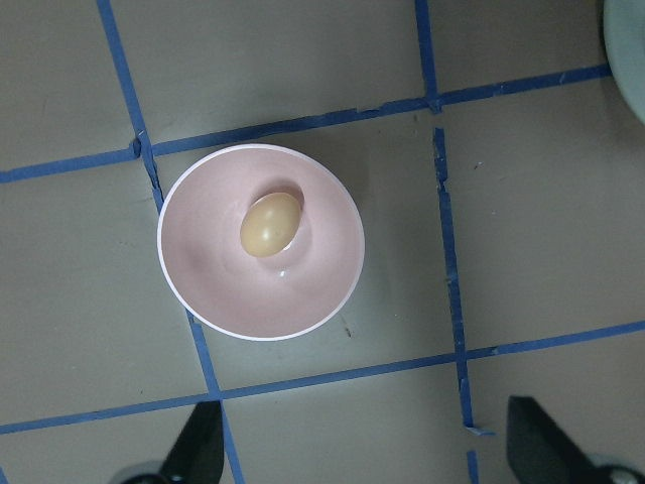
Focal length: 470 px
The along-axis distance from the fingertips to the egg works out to 8.2 inches.
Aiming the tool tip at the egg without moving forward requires 2.2 inches left and 2.0 inches up.
